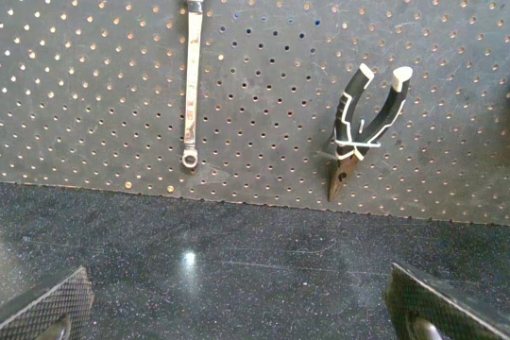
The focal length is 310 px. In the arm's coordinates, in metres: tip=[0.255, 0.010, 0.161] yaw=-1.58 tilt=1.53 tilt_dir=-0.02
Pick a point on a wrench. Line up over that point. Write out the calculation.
Wrench: pixel (191, 86)
Where the gripper would land: below the image
Offset right in the image ≈ -0.056 m
Offset up in the image ≈ 0.249 m
Image right, in the arm's axes = (cos(yaw), sin(yaw)) = (cos(-1.58), sin(-1.58)) = (-0.009, -1.000)
Image up, in the arm's axes = (-sin(yaw), cos(yaw)) = (1.000, -0.009)
Move = offset right × image right + offset up × image up = -0.056 × (-0.009, -1.000) + 0.249 × (1.000, -0.009) = (0.250, 0.054) m
New position = tip + move = (0.255, 0.010) + (0.250, 0.054) = (0.505, 0.064) m
Distance to move = √(0.250² + 0.054²) = 0.256 m
Lined up before the move (within 0.02 m)? 0.256 ≥ 0.02, so no
